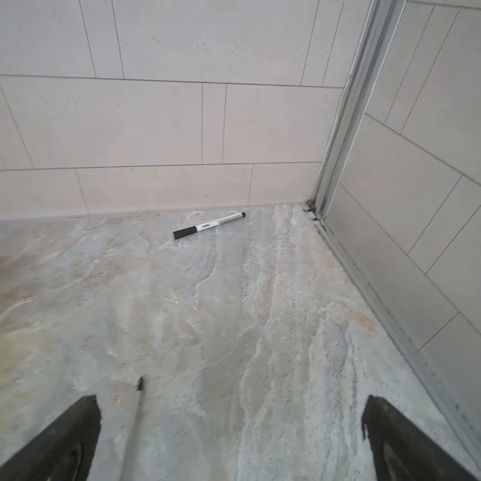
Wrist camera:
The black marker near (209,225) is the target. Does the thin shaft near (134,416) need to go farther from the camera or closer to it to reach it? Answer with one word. farther
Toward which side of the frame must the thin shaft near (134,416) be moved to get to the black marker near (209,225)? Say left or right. right
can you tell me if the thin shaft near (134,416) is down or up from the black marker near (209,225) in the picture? down
